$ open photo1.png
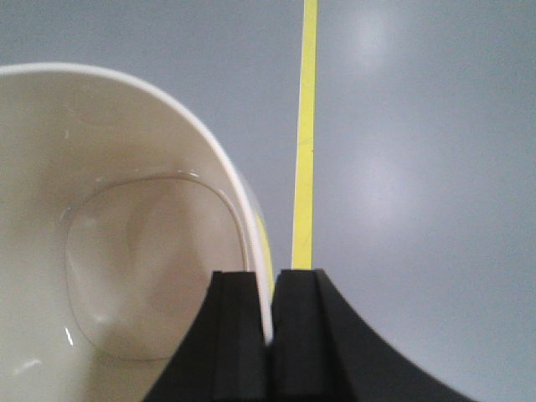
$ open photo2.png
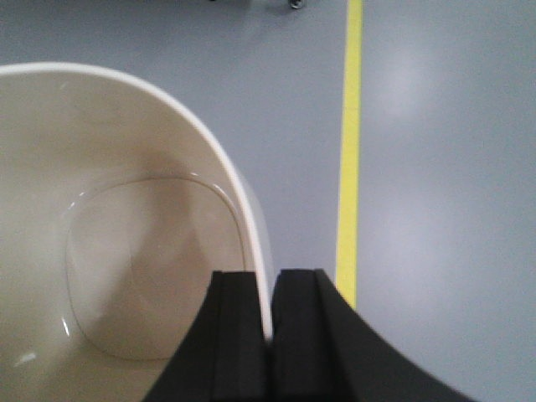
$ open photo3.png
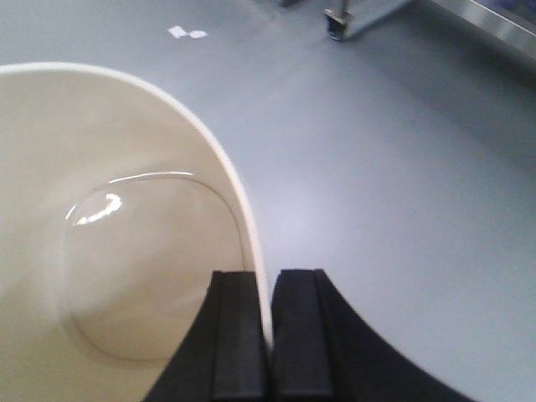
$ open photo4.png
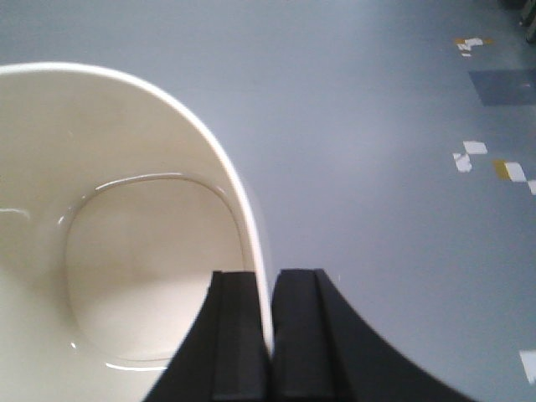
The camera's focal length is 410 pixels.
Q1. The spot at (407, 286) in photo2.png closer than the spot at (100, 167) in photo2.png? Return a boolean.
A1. False

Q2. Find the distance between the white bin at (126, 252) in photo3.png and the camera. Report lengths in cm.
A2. 22.8

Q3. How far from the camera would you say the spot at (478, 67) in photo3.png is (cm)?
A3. 146.8

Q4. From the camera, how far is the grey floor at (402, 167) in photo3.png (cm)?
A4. 128.1

